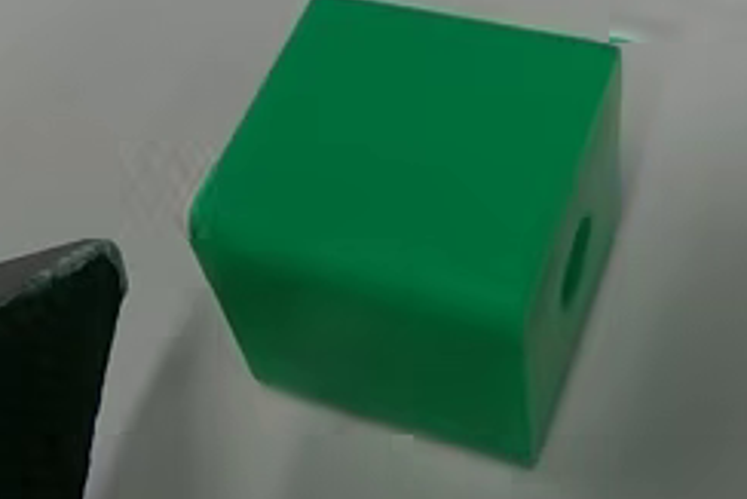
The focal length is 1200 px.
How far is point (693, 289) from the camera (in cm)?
11.9
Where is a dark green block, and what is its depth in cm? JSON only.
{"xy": [414, 225], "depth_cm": 9.4}
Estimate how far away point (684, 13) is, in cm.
14.4
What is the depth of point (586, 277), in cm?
11.2
